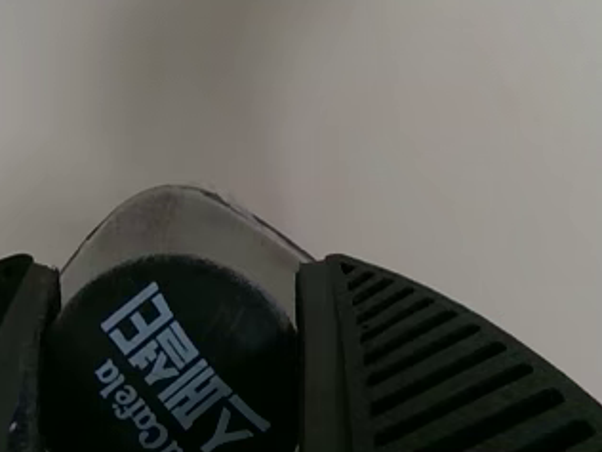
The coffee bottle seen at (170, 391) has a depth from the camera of 106 mm.
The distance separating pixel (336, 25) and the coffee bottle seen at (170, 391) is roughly 208 mm.
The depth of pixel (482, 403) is 90 mm.
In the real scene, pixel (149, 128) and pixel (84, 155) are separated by 26 mm, point to point.
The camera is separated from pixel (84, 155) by 268 mm.
